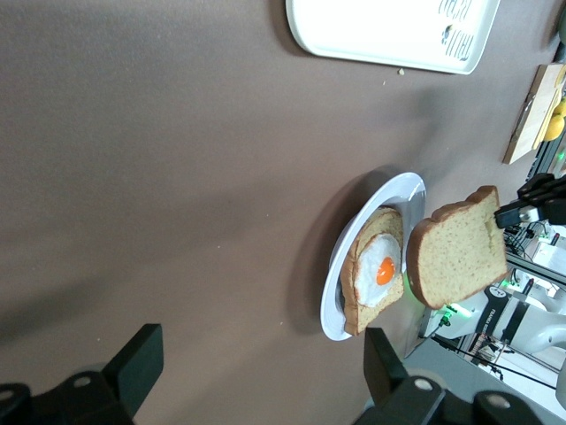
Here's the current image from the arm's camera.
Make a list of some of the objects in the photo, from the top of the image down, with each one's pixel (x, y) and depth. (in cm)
- white plastic tray: [441, 35], 38.0 cm
- wooden cutting board: [545, 93], 86.2 cm
- white plate: [405, 192], 40.4 cm
- fried egg: [379, 265], 40.6 cm

